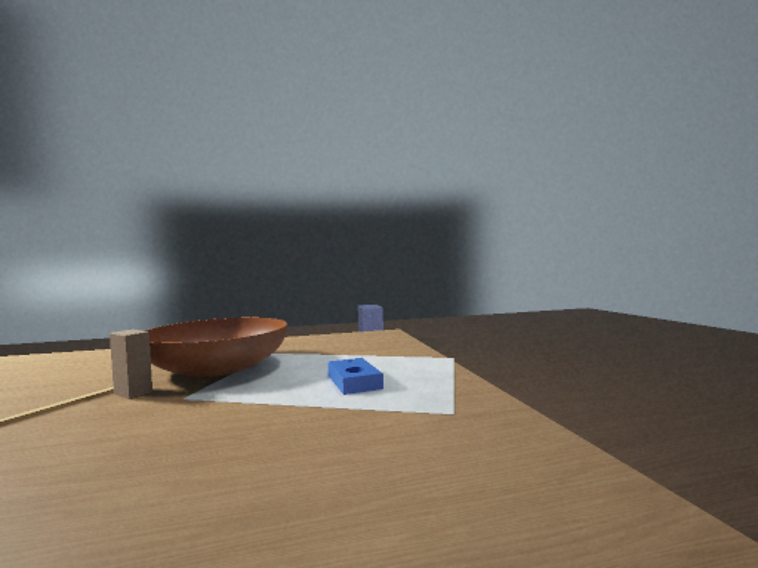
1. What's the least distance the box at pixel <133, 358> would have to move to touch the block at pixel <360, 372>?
219 millimeters
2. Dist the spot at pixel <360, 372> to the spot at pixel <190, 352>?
215 millimeters
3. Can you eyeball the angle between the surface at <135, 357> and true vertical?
0 degrees
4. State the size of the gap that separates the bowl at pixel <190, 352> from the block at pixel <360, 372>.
85 millimeters
